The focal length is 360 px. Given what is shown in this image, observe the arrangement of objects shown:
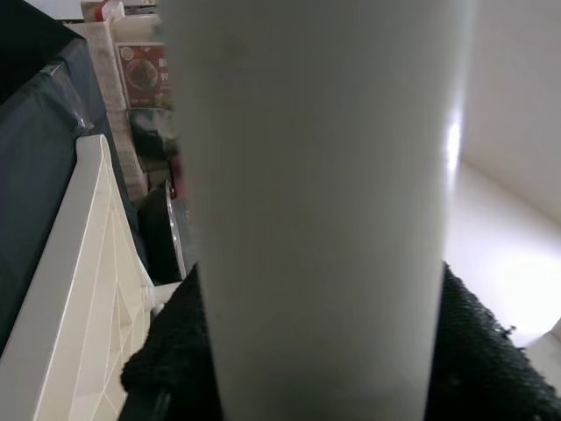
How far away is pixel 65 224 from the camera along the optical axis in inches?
15.80

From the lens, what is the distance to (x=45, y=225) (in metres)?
0.362

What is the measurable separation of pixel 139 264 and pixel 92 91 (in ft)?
1.101

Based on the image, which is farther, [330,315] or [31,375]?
[31,375]

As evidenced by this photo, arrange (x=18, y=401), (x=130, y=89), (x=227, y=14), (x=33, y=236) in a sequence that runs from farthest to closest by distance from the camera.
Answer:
1. (x=130, y=89)
2. (x=33, y=236)
3. (x=18, y=401)
4. (x=227, y=14)

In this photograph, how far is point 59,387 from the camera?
0.292 meters

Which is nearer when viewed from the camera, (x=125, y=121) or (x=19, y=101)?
(x=19, y=101)

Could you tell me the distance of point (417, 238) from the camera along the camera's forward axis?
0.056m

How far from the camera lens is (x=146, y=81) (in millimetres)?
1060

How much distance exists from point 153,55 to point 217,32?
1138 mm

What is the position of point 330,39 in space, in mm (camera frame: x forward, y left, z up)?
(45, -6, 22)

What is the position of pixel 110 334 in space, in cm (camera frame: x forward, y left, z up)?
(46.8, 22.7, -16.6)

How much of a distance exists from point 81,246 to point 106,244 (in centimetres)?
13.5

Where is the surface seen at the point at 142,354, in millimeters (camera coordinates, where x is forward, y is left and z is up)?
(61, 24, -25)

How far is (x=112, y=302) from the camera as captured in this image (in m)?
0.498

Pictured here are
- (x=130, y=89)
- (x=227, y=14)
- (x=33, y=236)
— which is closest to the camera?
(x=227, y=14)

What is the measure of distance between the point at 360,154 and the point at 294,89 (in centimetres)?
1.3

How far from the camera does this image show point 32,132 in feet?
1.230

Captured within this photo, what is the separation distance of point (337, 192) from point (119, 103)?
1.136m

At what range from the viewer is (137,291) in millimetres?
660

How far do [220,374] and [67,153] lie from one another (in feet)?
1.641

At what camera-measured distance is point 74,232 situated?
0.400 m
